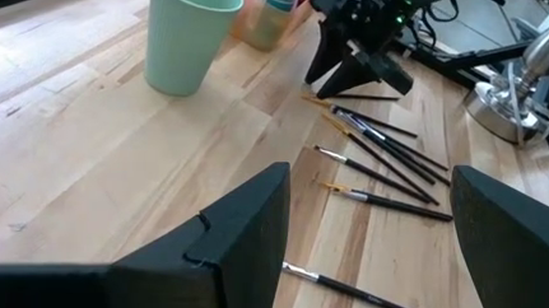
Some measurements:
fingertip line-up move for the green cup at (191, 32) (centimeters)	13.4 to the left, 0.4 up
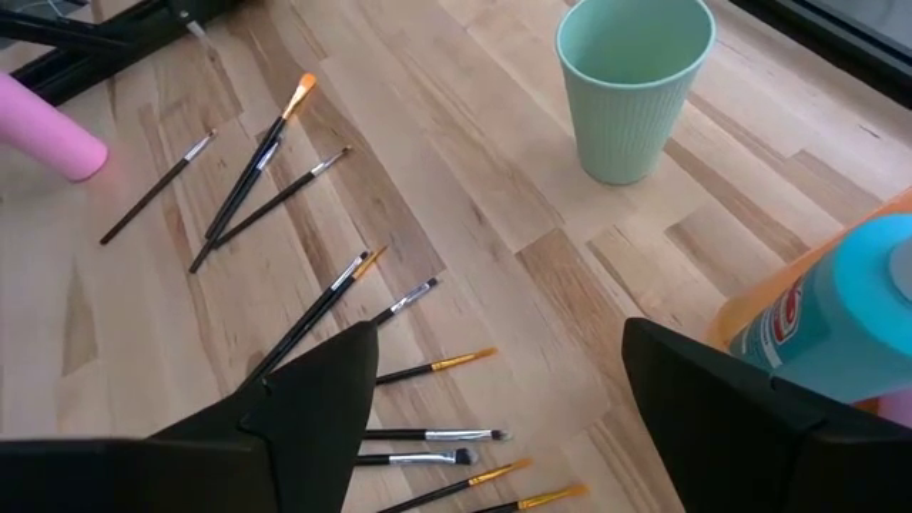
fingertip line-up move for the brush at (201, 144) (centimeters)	26.6 to the left, 0.1 up
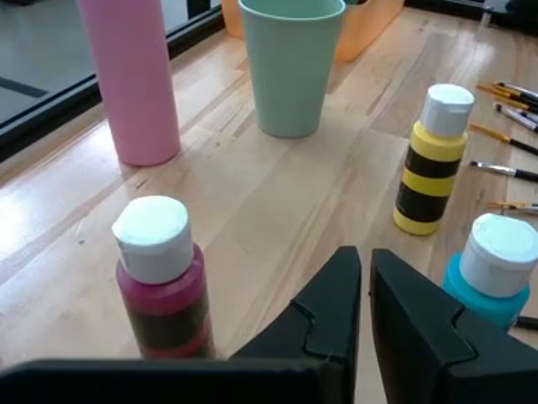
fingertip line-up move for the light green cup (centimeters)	3.7 to the left, 6.0 up
